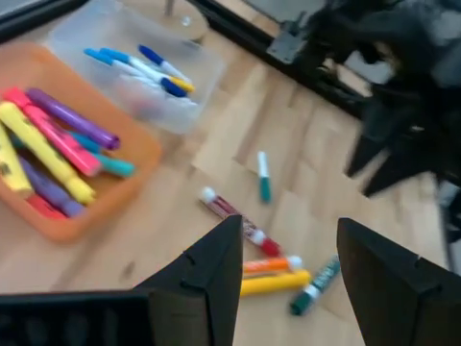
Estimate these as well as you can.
The depth of the orange bin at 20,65 is 34 centimeters.
The along-axis distance from the fingertips to the yellow highlighter at 292,280 works out to 20 centimeters.
The yellow marker at 1,152 is positioned to the gripper's left.
To face the yellow highlighter at 292,280 head-on, the arm should shift in its camera frame down.
The Euclidean distance from the gripper fingertips to the pink marker at 84,161 is 28 centimeters.
Only counting the approach direction, the yellow marker at 1,152 is forward of the fingertip plane by 17 centimeters.
